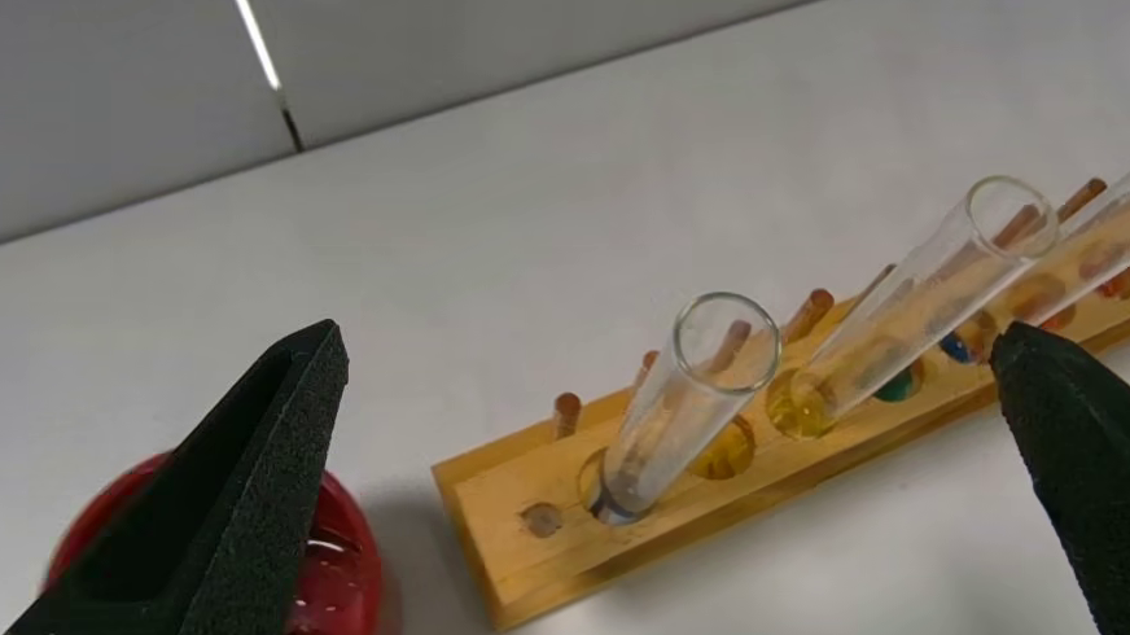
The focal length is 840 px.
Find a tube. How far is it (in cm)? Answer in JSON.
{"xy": [998, 233], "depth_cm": 15.3}
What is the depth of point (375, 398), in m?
0.322
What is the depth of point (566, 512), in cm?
22.1
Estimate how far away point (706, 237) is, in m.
0.360
